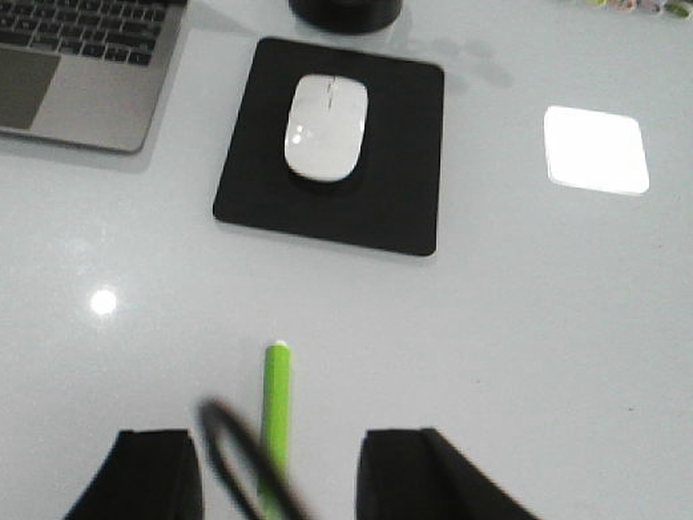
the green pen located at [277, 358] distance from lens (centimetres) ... 40.6
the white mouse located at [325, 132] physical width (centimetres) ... 5.7
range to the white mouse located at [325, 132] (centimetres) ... 49.2
